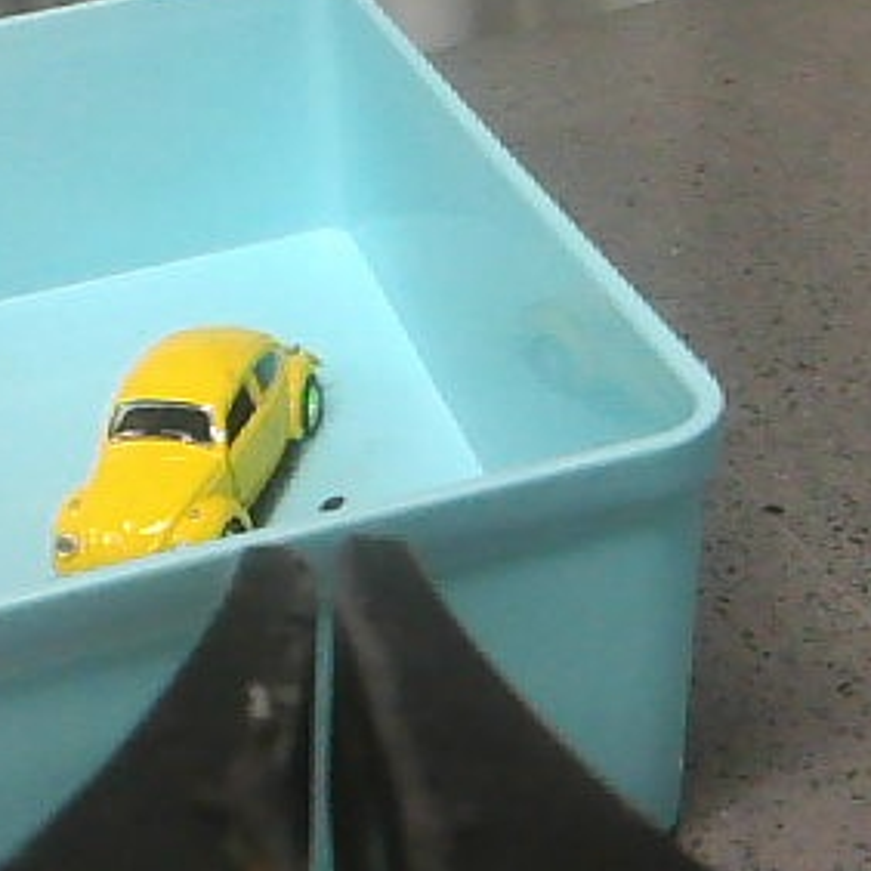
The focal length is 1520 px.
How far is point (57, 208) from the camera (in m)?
0.528
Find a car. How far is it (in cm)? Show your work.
Position in the image: (217, 403)
Opposite edges: (105, 423), (257, 499)
Apparent size = sqrt((257 - 105)^2 + (499 - 423)^2) = 170 px
Actual size ≈ 4.4 cm
Depth = focal length * actual size / apparent size = 1520 * 4.4 / 170 = 39.3 cm
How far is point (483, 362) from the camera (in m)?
0.394
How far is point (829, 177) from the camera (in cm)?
55.5
